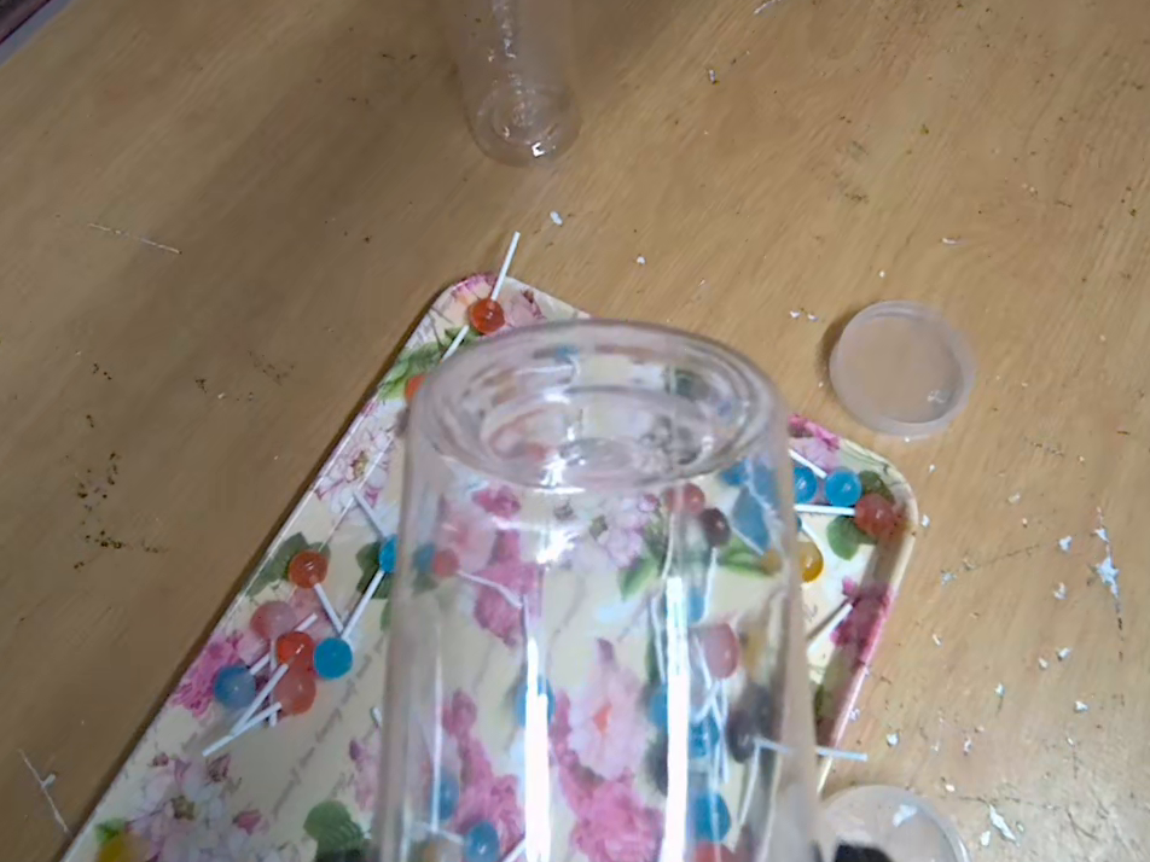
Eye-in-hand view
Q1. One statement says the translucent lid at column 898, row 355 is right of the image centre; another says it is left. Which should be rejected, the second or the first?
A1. The second

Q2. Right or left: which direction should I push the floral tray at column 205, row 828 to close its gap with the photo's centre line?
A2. Right

